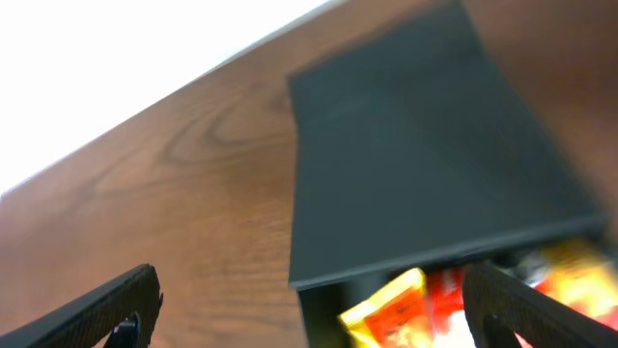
The lid at [425, 145] is located 18.5 cm from the end effector's fingertips.
